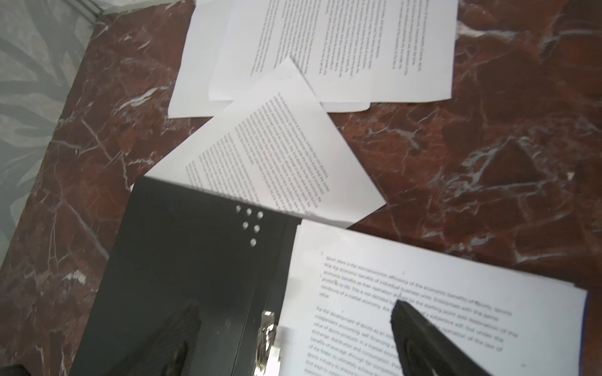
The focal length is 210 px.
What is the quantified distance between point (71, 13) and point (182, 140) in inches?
19.30

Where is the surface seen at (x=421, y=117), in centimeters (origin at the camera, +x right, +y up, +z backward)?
(12.9, 6.8, -21.4)

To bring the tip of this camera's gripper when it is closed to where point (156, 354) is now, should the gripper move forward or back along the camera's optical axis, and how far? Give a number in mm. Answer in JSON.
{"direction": "back", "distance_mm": 28}

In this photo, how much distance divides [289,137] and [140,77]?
1.039 ft

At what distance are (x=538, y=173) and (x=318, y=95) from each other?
0.699ft

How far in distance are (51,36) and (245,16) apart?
47.9 cm

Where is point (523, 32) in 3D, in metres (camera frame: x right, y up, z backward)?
(0.218, 0.139, -0.201)

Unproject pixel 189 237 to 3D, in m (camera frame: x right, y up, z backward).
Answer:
(-0.133, -0.057, -0.271)

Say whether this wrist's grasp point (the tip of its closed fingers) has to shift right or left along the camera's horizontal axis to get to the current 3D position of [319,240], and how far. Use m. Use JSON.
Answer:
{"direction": "right", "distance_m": 0.028}

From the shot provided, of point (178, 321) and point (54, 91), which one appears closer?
point (178, 321)

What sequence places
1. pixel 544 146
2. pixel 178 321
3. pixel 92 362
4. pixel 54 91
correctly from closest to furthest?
pixel 178 321, pixel 544 146, pixel 92 362, pixel 54 91

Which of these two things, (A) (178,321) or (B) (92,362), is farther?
(B) (92,362)

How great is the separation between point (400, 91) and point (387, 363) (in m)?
0.24

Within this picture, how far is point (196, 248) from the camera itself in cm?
26.4

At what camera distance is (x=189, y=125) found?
0.31 meters

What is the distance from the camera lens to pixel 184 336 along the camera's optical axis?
0.266ft

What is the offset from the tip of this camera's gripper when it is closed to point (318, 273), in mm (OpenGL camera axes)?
(25, -27, -115)

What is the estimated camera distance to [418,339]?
0.07 m

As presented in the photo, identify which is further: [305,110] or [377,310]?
[305,110]

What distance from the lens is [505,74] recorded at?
0.652ft

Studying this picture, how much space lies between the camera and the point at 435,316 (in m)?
0.17

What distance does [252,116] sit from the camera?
278 mm

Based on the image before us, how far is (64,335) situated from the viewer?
0.31 meters

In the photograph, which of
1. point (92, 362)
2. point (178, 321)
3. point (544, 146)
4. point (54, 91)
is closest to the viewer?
point (178, 321)

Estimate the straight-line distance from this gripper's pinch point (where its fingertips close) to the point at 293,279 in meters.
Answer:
0.12

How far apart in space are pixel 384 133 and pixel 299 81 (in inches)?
4.80

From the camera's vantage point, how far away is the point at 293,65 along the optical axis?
273 mm
